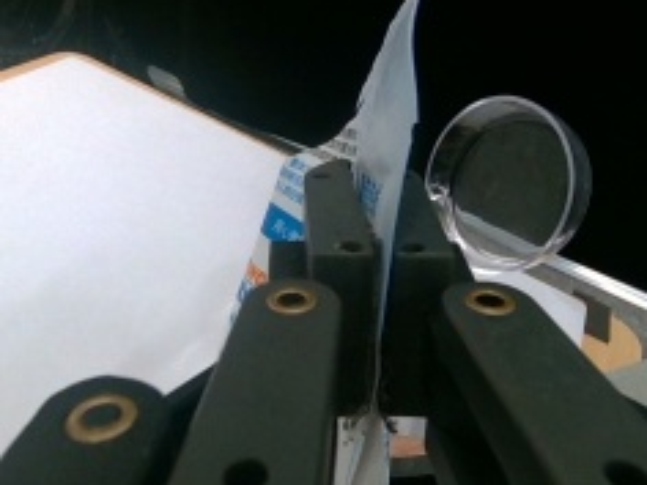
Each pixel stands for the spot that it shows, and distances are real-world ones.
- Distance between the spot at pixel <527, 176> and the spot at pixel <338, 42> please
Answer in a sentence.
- The distance is about 1.18 meters.
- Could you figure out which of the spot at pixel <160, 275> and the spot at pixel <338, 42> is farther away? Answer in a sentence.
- The spot at pixel <338, 42> is more distant.
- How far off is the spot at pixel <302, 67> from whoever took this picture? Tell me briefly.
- Estimated at 1.44 meters.
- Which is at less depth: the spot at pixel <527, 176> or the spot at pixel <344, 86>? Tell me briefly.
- the spot at pixel <527, 176>
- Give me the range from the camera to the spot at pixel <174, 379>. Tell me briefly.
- Roughly 0.32 meters from the viewpoint.
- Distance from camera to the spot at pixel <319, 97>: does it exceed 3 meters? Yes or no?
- No
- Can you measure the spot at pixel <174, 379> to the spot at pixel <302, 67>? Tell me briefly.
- Looks like 1.23 meters.
